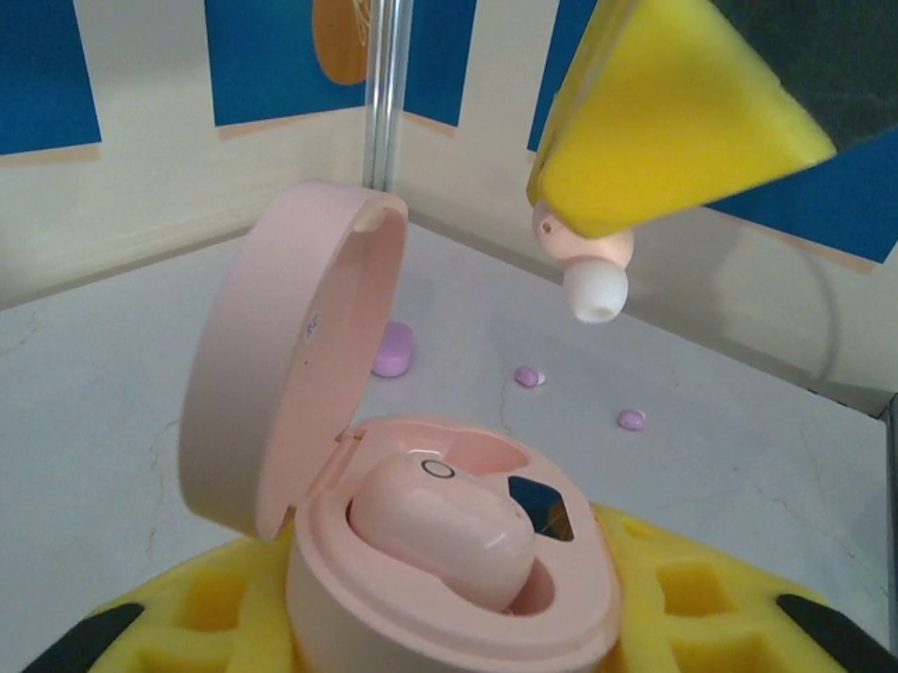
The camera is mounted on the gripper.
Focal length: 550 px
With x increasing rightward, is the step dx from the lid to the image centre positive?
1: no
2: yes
2
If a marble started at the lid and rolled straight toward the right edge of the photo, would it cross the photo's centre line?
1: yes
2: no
1
